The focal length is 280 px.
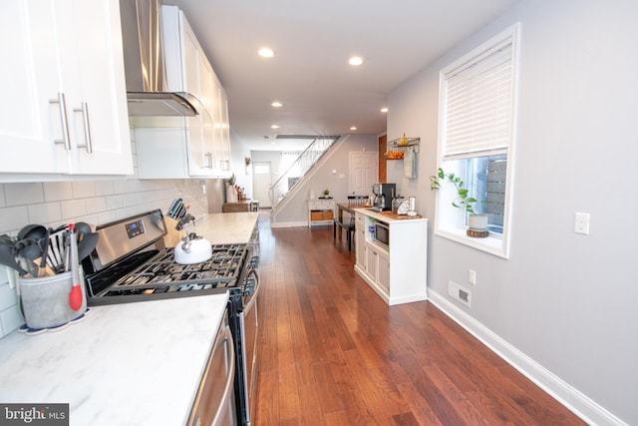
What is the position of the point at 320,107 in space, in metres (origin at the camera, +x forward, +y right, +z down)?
(4.68, 0.02, -1.74)

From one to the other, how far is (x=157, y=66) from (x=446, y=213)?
270 centimetres

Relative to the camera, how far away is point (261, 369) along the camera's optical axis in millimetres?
2082

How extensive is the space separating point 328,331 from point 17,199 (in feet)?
7.35

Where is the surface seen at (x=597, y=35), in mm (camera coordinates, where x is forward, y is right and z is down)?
(1525, 1494, -951)

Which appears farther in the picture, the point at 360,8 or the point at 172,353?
the point at 360,8

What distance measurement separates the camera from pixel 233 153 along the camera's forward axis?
751 cm

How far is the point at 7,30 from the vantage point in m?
0.59

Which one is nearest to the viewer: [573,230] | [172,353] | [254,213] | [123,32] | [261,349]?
[172,353]

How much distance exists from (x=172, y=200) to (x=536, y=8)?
297 centimetres

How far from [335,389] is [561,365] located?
1.42 metres

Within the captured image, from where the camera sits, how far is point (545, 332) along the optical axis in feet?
6.12

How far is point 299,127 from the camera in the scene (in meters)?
6.61

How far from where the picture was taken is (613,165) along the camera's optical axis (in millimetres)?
1471

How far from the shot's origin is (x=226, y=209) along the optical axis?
5.74 m

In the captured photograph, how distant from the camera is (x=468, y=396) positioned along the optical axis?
179 centimetres

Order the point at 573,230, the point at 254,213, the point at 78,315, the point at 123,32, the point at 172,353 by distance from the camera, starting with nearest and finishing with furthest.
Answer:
the point at 172,353 < the point at 78,315 < the point at 123,32 < the point at 573,230 < the point at 254,213

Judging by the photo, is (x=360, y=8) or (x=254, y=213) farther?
(x=254, y=213)

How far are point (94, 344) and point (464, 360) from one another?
7.51 feet

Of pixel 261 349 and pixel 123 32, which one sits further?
pixel 261 349

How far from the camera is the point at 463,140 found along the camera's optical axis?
2.59m

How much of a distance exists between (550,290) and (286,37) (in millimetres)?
2665

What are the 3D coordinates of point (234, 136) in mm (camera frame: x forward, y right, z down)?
(7539, -2232, -2034)
